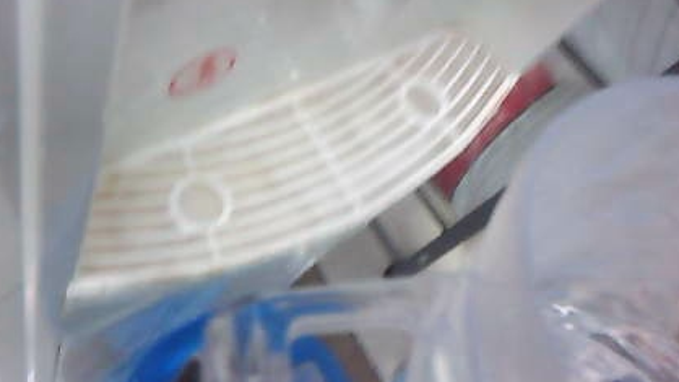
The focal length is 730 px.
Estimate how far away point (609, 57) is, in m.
0.590
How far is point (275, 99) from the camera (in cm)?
32.5
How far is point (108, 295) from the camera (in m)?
0.279
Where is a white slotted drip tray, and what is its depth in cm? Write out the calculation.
Position in the image: (294, 171)
Edge pixels: (260, 106), (314, 242)
Apparent span = sqrt((314 - 260)^2 + (242 - 106)^2) = 146 px
Physical span: about 6.3 cm
Depth = focal length * physical span / apparent span = 730 * 6.3 / 146 = 31.5 cm
